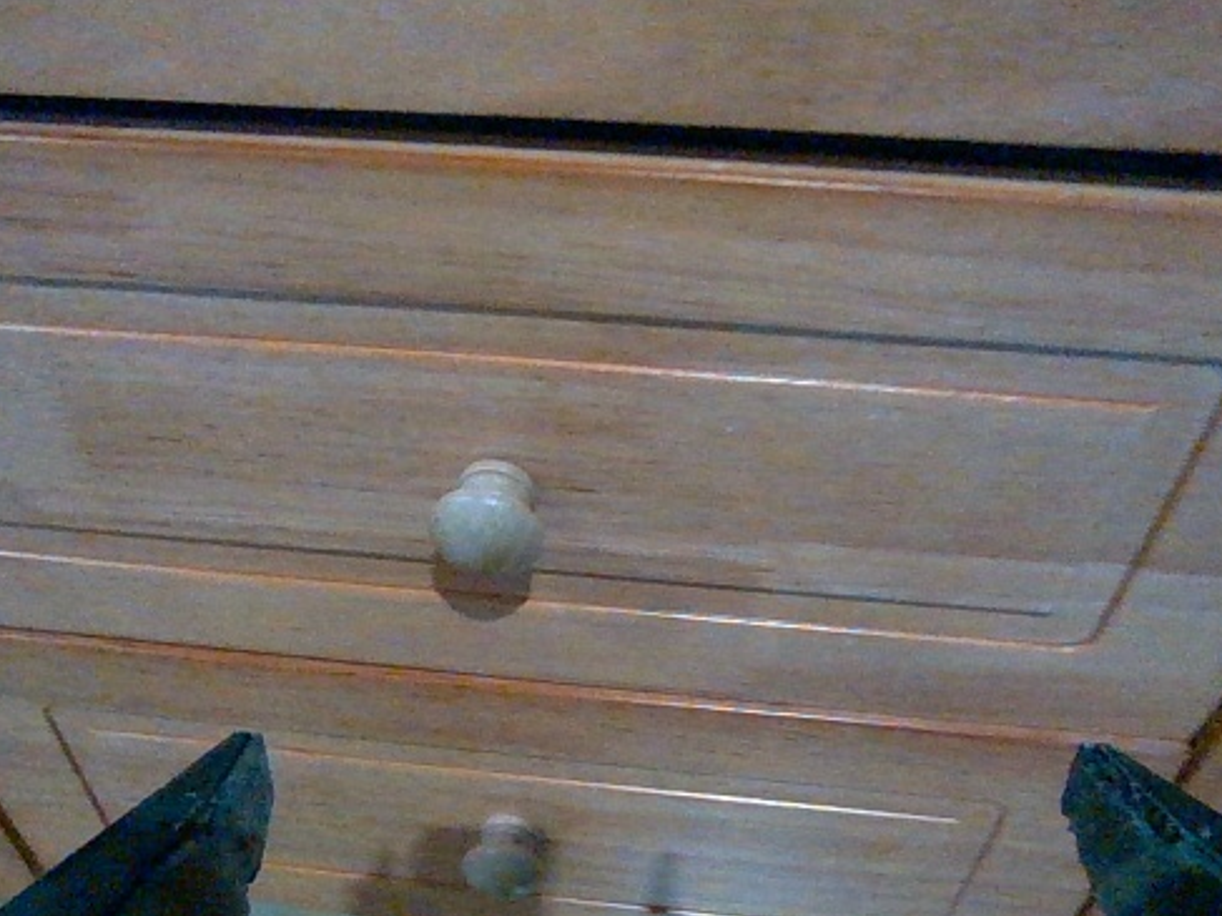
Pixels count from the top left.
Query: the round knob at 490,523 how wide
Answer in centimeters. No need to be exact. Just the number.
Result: 2
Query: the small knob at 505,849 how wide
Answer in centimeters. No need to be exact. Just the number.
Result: 2
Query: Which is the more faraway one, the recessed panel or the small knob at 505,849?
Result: small knob
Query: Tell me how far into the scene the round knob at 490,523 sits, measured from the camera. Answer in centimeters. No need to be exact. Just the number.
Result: 21
